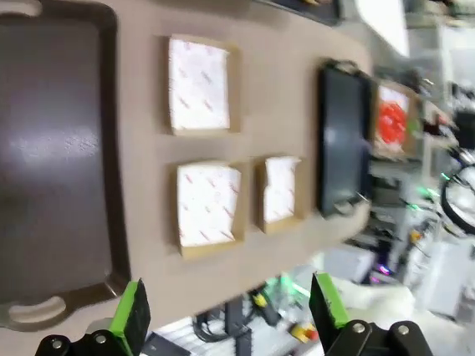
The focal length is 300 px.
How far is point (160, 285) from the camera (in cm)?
46.4
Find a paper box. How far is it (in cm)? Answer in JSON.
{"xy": [203, 67], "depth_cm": 45.4}
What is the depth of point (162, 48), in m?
0.403
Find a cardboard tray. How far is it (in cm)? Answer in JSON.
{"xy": [235, 54], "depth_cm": 47.9}
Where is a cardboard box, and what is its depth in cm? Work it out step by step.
Pixel: (272, 226)
Edges: (280, 154), (282, 230)
Size in pixels = sqrt((282 - 280)**2 + (230 - 154)**2) = 76 px
Actual size ~ 15.9 cm
Depth = focal length * actual size / size in pixels = 300 * 15.9 / 76 = 62.8 cm
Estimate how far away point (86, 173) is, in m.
0.361
